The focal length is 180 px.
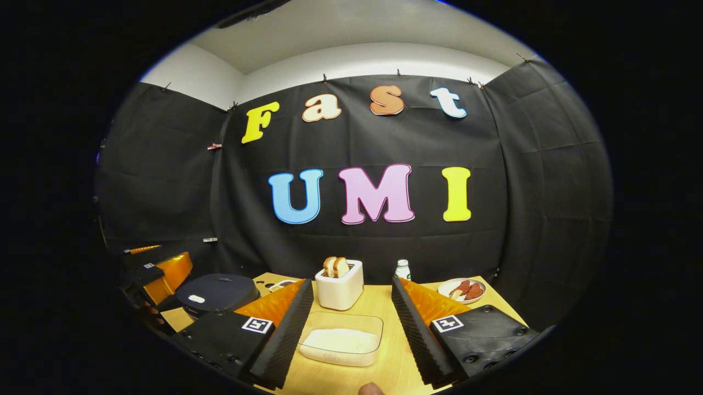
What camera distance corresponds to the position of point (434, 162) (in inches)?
32.53

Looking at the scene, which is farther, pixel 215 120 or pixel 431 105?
pixel 215 120

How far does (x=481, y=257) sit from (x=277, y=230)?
3.889 ft

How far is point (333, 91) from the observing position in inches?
37.52

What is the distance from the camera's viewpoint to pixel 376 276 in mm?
838

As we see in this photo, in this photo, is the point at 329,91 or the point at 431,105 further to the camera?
the point at 329,91

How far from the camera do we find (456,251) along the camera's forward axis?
77.4 cm

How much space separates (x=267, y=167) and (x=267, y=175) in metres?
0.06

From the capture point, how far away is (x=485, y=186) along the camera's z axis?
76.7 cm

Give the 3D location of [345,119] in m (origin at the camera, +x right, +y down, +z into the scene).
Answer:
(-0.034, -0.545, 0.924)

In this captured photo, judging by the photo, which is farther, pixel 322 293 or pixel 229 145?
pixel 229 145

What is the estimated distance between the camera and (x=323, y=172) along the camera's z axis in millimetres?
918

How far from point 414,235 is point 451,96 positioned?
1.03 metres

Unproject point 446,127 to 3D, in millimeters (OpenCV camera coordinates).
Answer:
(547, -484, 822)

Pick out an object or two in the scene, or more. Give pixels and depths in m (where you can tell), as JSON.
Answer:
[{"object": "small bottle", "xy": [402, 270], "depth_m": 0.568}, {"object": "wooden table", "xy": [379, 307], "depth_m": 0.541}, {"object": "cooker", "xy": [215, 293]}, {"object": "white toaster", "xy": [340, 283], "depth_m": 0.516}]

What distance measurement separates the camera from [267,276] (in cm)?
80.3

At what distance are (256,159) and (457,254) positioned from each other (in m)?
1.33

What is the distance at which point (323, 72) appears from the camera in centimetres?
103.6
